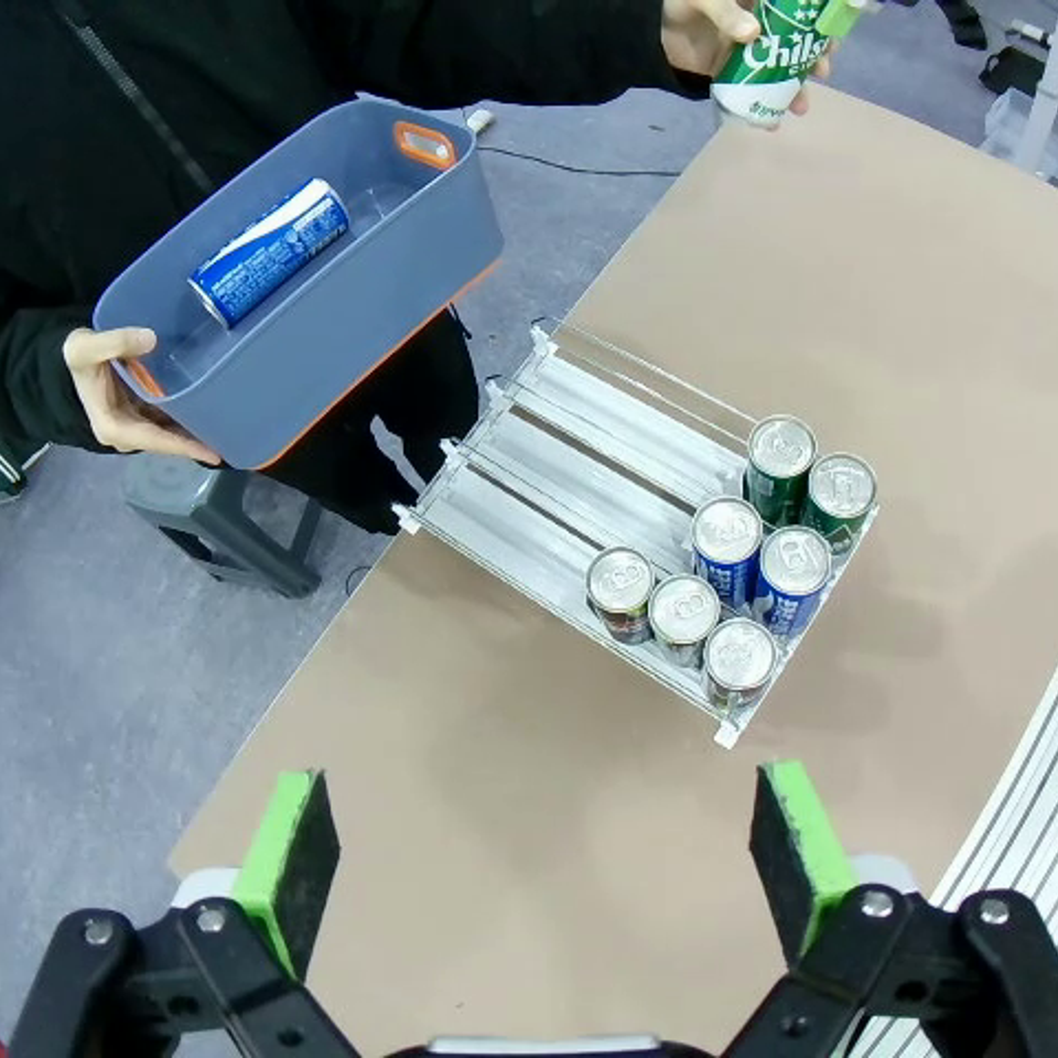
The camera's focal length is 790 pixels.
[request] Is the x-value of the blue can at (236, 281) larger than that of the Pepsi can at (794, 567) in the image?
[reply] no
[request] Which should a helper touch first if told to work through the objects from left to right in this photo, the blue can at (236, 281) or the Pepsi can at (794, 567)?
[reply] the blue can
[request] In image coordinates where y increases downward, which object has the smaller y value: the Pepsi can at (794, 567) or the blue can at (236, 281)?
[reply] the blue can
